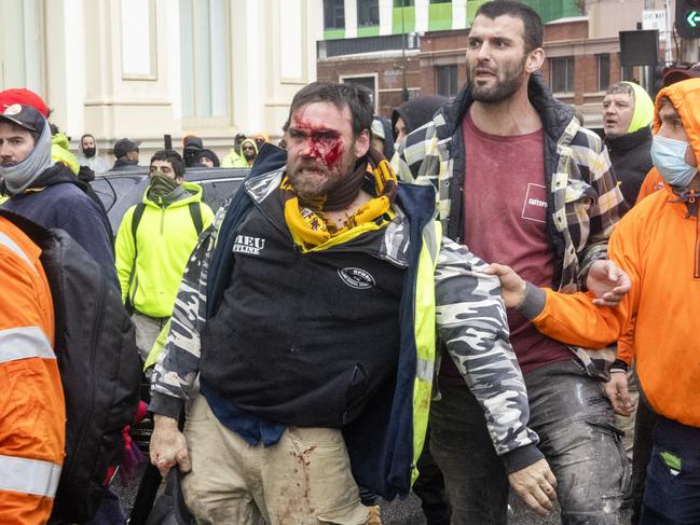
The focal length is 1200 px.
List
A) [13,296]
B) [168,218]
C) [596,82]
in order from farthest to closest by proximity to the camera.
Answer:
[596,82] > [168,218] > [13,296]

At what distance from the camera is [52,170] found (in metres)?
5.39

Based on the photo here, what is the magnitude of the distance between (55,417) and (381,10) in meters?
76.3

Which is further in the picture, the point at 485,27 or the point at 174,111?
the point at 174,111

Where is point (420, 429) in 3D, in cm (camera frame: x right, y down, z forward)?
(22, 52, 374)

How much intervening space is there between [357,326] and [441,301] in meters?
0.28

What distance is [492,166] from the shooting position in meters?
4.51

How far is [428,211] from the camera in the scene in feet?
12.7

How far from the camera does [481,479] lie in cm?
460

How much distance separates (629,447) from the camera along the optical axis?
692 cm

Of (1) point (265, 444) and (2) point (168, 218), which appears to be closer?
(1) point (265, 444)

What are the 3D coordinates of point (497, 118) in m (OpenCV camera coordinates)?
(0.56, -0.55, 4.58)

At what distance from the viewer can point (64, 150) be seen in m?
7.85

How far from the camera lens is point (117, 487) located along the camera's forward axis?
7359mm

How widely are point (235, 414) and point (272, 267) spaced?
50cm

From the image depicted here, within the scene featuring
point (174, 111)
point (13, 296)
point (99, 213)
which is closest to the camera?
point (13, 296)

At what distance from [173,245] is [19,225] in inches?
185

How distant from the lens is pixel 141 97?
2091 centimetres

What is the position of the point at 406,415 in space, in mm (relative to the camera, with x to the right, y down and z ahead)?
(172, 470, 3693)

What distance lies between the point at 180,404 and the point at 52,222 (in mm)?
1542

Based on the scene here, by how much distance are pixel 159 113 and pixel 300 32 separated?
15.9ft

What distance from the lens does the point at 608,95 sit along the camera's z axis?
8.09m
